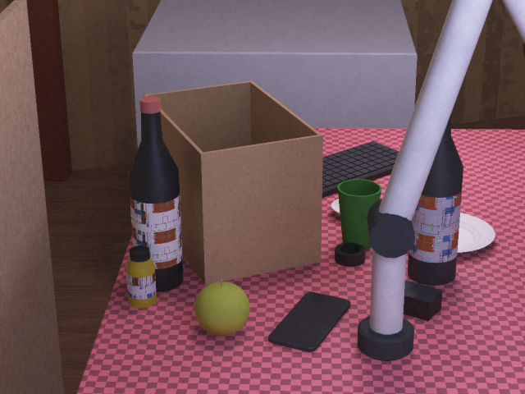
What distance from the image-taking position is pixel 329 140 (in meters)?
2.279

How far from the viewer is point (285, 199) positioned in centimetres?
170.3

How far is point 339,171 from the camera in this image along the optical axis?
6.832ft

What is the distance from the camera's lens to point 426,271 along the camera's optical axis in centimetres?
169.1

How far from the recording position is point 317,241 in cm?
175.6

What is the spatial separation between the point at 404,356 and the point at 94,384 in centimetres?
42.3

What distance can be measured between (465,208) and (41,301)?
100.5 cm

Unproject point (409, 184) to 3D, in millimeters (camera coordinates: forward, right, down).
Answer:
(1406, 190, -16)

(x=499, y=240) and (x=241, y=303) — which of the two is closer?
(x=241, y=303)

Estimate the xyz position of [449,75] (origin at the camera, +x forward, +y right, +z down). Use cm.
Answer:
(134.5, 23.1, -15.1)

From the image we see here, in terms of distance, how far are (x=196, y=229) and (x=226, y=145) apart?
300mm

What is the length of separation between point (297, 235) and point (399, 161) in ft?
1.198

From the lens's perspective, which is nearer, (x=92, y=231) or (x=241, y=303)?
(x=241, y=303)

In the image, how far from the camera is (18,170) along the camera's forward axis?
2.230 metres

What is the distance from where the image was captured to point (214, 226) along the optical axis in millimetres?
1673

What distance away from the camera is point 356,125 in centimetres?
286.5

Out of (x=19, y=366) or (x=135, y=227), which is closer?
(x=135, y=227)

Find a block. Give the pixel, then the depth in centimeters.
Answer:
[422,300], 159.1 centimeters
